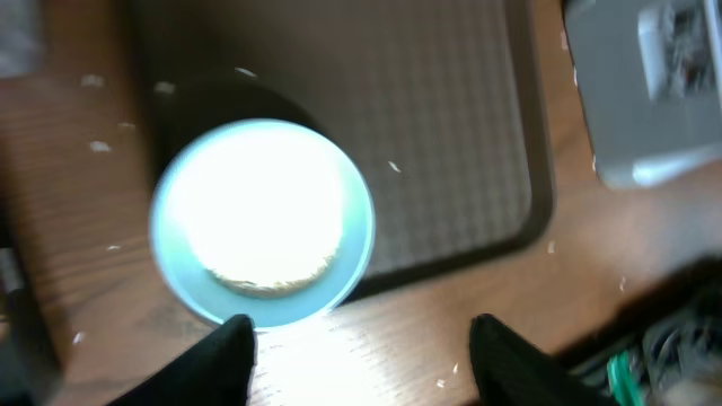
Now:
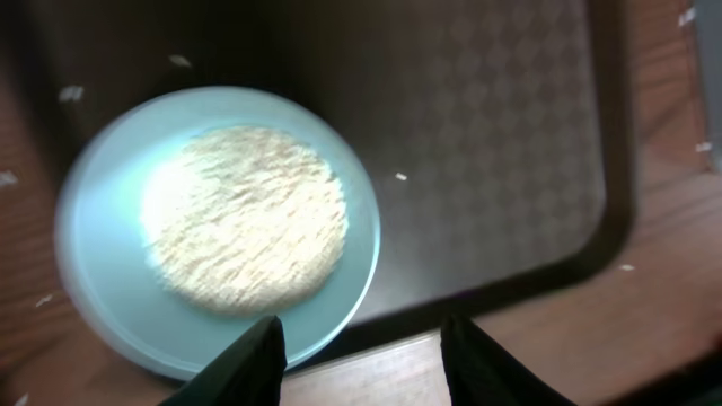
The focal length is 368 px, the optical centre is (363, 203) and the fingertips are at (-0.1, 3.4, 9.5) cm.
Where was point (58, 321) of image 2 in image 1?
[121, 266]
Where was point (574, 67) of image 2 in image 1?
[507, 102]
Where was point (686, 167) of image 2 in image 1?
[584, 181]
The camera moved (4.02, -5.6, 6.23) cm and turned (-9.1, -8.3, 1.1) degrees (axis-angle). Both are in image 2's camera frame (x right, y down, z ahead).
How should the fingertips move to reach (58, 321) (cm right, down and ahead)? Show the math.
Match in image 1: (121, 266)
Lens distortion: small
With the camera's turn undone = (121, 266) rotated by (9.1, 8.3, -1.1) degrees = (195, 208)
Parallax in x = 195 - 58 = 137 px
Pixels from centre = 195 - 363 = -168 px
Depth = (focal length × move right - pixels from centre × move ahead) / parallax = (368 × 4.02 - (-168) × 6.23) / 137 = (1479.36 - (-1046.64)) / 137 = 2526 / 137 = 18.4 cm
Right of the camera ≈ -15.5 cm
Down from the camera ≈ 6.1 cm
From the fingertips = (right, down, depth) - fingertips = (-15.5, 6.1, 18.4) - (-0.1, 3.4, 9.5) = (-15.4, 2.7, 8.9) cm
Is that point where the fingertips would close? no
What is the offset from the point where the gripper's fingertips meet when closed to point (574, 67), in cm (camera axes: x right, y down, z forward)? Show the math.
Match in image 1: (507, 102)
Lens distortion: small
With the camera's turn undone = (507, 102) rotated by (9.1, 8.3, -1.1) degrees = (582, 21)
Parallax in y = 21 - 67 = -46 px
Pixels from centre = 21 - 203 = -182 px
Depth = (focal length × move down - pixels from centre × move ahead) / parallax = (368 × (-5.6) - (-182) × 6.23) / (-46) = (-2060.8 - (-1133.86)) / (-46) = -926.94 / (-46) = 20.2 cm
Right of the camera ≈ 11.7 cm
Down from the camera ≈ -7.6 cm
From the fingertips = (right, down, depth) - fingertips = (11.7, -7.6, 20.2) - (-0.1, 3.4, 9.5) = (11.8, -11.0, 10.7) cm
Is that point where the fingertips would close? no
